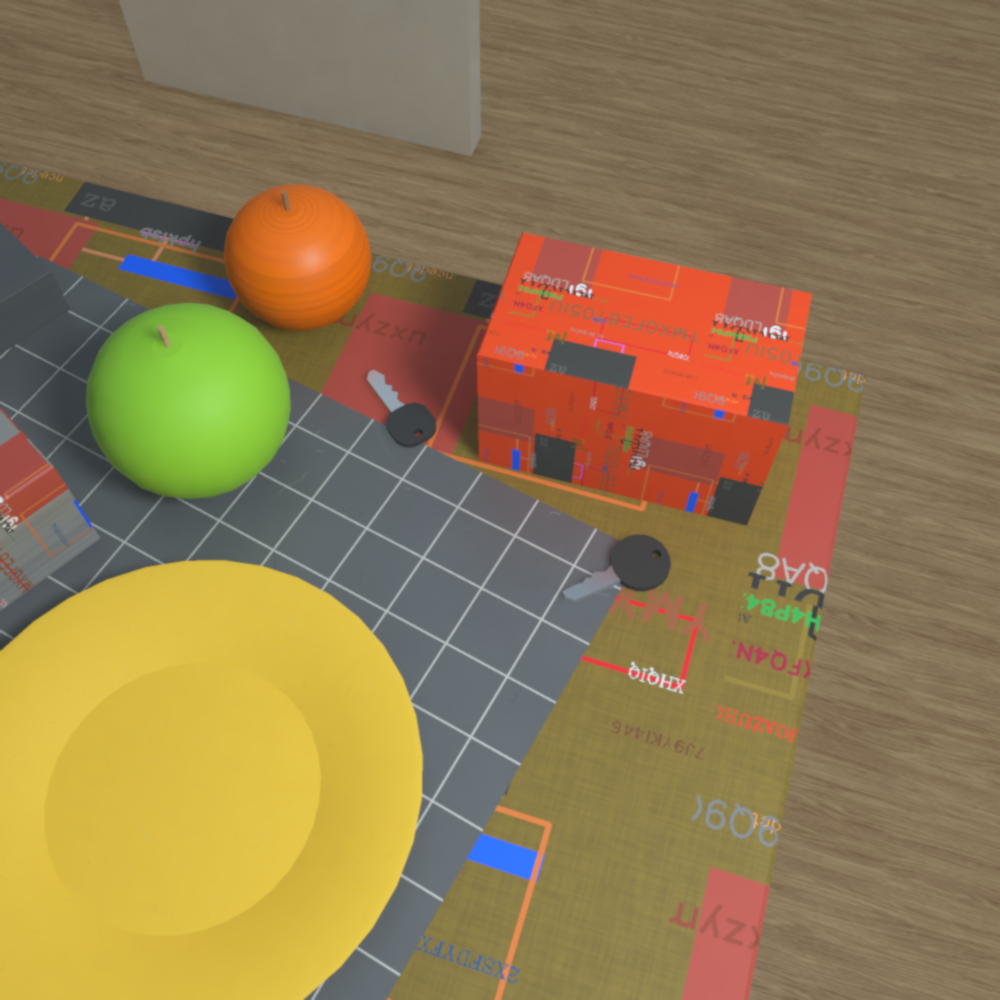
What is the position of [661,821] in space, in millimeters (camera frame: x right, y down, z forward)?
(60, 120, 408)

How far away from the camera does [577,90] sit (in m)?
1.914

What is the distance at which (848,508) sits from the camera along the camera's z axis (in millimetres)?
1489

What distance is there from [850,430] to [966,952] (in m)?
0.952

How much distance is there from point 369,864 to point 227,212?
155.0 centimetres

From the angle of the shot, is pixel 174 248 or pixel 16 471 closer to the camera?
pixel 16 471

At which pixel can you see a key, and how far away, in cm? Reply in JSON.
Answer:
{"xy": [627, 568], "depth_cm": 45.6}

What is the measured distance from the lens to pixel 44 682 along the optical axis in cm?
42.1

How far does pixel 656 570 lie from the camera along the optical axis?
0.455 m

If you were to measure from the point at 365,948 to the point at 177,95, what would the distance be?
182.0cm

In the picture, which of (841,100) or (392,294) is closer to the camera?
(392,294)

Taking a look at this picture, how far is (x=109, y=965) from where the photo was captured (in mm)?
372

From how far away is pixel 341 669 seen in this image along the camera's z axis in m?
0.423

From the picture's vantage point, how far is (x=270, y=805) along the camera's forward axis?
40.5 cm

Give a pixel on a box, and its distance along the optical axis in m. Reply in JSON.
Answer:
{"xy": [638, 376], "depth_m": 0.415}

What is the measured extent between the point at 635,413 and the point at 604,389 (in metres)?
0.017

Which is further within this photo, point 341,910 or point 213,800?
point 213,800

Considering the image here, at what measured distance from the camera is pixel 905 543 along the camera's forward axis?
1463 mm

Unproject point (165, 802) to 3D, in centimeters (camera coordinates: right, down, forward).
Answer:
(-12.4, 11.2, 40.5)
